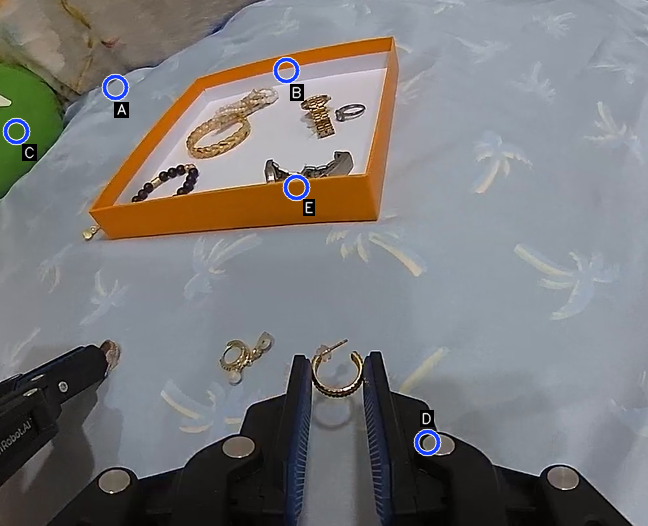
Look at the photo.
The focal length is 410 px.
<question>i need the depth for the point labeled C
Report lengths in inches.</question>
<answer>roughly 19.0 in</answer>
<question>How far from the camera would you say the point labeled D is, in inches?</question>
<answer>roughly 2.9 in</answer>
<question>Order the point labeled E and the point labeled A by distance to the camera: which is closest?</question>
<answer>the point labeled E</answer>
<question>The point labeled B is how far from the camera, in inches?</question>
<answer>roughly 14.3 in</answer>
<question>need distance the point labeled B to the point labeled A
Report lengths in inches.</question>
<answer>roughly 12.7 in</answer>
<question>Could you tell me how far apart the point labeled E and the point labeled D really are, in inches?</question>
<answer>roughly 6.3 in</answer>
